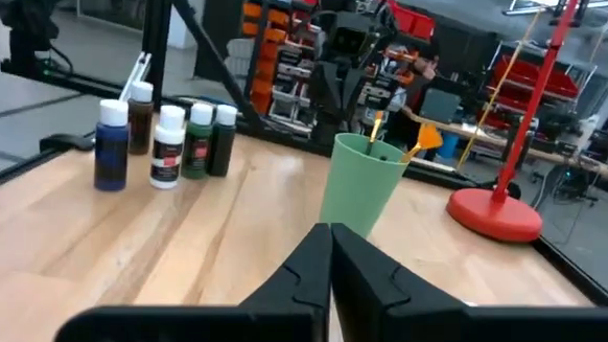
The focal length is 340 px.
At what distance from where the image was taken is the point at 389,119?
227.2 cm

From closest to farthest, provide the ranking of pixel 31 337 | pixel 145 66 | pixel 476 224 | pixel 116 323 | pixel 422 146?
pixel 116 323 → pixel 31 337 → pixel 422 146 → pixel 476 224 → pixel 145 66

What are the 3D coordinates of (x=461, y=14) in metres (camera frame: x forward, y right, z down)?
(4.260, 1.933, -1.927)

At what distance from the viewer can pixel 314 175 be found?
589 millimetres

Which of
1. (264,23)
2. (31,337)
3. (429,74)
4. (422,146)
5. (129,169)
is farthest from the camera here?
(264,23)

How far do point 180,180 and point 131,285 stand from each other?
19.5 cm

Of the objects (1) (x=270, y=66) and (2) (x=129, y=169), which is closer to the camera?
(2) (x=129, y=169)

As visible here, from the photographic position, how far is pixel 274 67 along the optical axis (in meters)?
2.468

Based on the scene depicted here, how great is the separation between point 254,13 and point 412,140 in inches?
57.93

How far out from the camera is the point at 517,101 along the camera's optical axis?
3.691 metres

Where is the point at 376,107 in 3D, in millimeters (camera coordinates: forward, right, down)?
(532, 112, -98)

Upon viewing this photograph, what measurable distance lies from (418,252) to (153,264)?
12.65 inches

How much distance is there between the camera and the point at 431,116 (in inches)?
85.93

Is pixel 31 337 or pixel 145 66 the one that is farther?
pixel 145 66

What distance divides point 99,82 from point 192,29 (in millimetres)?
241

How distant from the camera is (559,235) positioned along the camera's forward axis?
2.871 metres

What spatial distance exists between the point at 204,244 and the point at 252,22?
8.070 feet

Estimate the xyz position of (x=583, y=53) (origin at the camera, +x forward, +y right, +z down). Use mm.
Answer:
(4187, 3356, -1404)

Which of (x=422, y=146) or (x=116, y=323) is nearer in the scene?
(x=116, y=323)

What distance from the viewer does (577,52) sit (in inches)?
165.17

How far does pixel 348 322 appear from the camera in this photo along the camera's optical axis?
0.082 meters

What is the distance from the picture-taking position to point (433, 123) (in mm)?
2163

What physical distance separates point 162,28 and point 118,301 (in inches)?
20.43
